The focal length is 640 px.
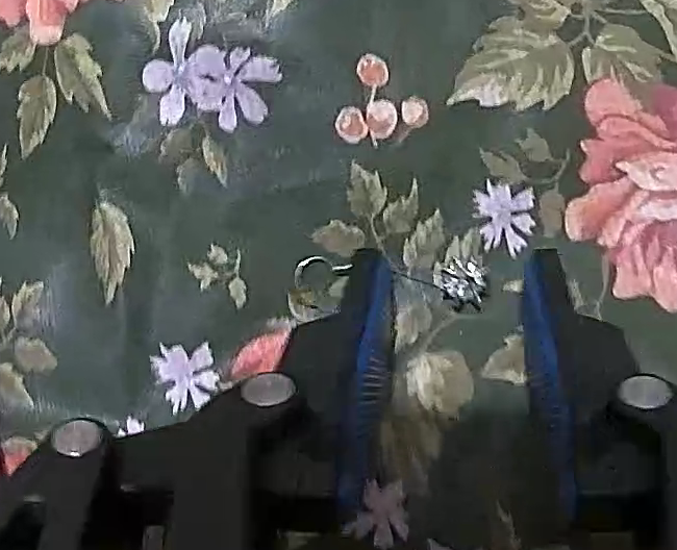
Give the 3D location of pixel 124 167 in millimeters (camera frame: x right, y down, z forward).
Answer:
(-45, -20, 129)

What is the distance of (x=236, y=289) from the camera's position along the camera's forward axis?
12.9 cm

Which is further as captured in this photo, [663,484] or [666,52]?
[666,52]

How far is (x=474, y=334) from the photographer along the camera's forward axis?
12.6cm

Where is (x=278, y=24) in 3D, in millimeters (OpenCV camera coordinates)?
(-13, -50, 123)

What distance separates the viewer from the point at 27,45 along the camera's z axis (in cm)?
12.8

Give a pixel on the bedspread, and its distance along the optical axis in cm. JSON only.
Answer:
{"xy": [292, 23], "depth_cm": 12.4}

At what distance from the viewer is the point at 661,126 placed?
12.9 centimetres

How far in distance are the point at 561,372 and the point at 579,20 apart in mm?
87

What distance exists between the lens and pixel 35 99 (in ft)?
0.428

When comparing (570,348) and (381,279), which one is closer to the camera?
(570,348)

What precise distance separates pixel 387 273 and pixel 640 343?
5.4 cm

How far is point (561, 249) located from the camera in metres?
0.129

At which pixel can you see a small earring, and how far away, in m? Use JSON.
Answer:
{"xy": [461, 278], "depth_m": 0.129}

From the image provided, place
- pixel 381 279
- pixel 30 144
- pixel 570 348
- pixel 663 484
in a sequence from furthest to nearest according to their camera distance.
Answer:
pixel 30 144
pixel 381 279
pixel 570 348
pixel 663 484

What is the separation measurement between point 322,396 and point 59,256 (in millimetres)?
78

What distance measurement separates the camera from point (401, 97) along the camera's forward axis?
127mm

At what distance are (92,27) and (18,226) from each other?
0.158 feet

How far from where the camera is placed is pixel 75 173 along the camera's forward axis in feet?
0.430
